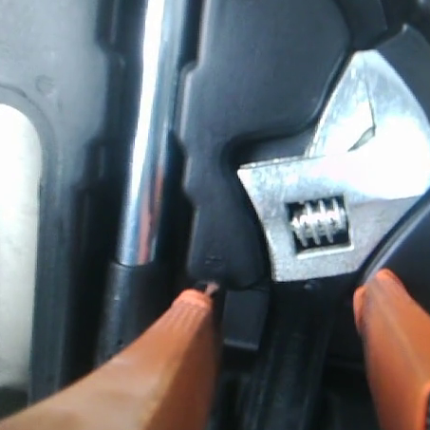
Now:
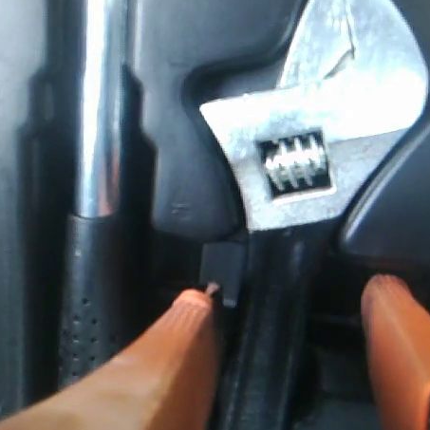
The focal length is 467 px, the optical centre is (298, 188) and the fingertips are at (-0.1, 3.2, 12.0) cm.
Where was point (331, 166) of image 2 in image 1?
[351, 226]
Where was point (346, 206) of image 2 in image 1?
[363, 262]
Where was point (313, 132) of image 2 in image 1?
[336, 196]
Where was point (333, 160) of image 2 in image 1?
[353, 221]
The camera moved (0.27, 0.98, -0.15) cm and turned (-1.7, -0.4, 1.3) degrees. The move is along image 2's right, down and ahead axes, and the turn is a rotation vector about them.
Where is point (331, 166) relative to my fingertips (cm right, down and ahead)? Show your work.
Same point in image 1: (351, 226)
Lens distortion: small
Without the rotation = (351, 226) rotated by (1.7, 0.4, -1.3) degrees = (355, 211)
Disparity in y = 211 - 166 = 45 px
Pixels from centre = 211 - 188 = 23 px
Depth = (focal length * move down - pixels from centre * move ahead) / disparity = (467 * 0.98 - 23 * (-0.15)) / 45 = (457.66 - (-3.45)) / 45 = 461.11 / 45 = 10.2 cm
Right of the camera = (x - centre x) * depth / focal length = (331 - 298) * 10.2 / 467 = 0.7 cm
Down from the camera = (y - centre y) * depth / focal length = (166 - 188) * 10.2 / 467 = -0.5 cm
From the fingertips = (right, down, depth) - fingertips = (0.7, -0.5, 10.2) - (-0.1, 3.2, 12.0) = (0.8, -3.7, -1.8) cm
Would closing now pinch that exact spot? no
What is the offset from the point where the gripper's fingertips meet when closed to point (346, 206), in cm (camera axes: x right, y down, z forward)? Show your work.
Same point in image 1: (363, 262)
Lens distortion: small
Without the rotation = (363, 262) rotated by (1.7, 0.4, -1.3) degrees = (368, 246)
Disparity in y = 246 - 206 = 40 px
Pixels from centre = 246 - 188 = 58 px
Depth = (focal length * move down - pixels from centre * move ahead) / disparity = (467 * 0.98 - 58 * (-0.15)) / 40 = (457.66 - (-8.7)) / 40 = 466.36 / 40 = 11.7 cm
Right of the camera = (x - centre x) * depth / focal length = (346 - 298) * 11.7 / 467 = 1.2 cm
Down from the camera = (y - centre y) * depth / focal length = (206 - 188) * 11.7 / 467 = 0.5 cm
From the fingertips = (right, down, depth) - fingertips = (1.2, 0.5, 11.7) - (-0.1, 3.2, 12.0) = (1.3, -2.7, -0.3) cm
Would closing now pinch that exact spot? no
